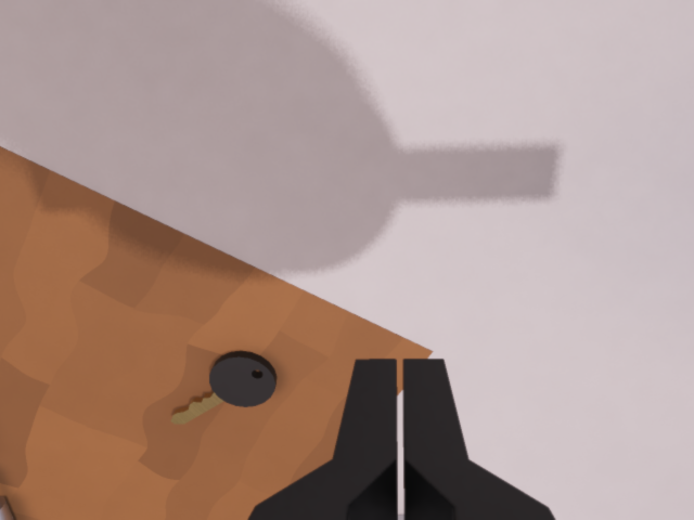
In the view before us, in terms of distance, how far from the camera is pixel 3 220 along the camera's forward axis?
0.563ft

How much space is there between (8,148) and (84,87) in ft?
0.102

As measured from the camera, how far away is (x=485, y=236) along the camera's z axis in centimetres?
16.5

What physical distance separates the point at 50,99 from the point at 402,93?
9.5cm

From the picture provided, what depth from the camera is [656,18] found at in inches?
5.21

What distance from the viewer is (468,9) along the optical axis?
0.134 meters

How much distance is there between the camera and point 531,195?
158mm

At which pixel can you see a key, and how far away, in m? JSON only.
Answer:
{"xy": [233, 385], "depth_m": 0.195}

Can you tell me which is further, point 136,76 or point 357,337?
point 357,337

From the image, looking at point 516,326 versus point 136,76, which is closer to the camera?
point 136,76

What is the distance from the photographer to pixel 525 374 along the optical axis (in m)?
0.191

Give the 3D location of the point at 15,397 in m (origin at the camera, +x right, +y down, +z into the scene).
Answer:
(-0.120, 0.050, 0.208)

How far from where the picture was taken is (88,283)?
0.181 m

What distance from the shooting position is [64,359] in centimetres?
19.7

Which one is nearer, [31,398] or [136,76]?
[136,76]

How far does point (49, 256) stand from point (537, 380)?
168 millimetres

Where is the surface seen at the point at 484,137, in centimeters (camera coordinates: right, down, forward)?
(3.9, -3.4, 15.0)
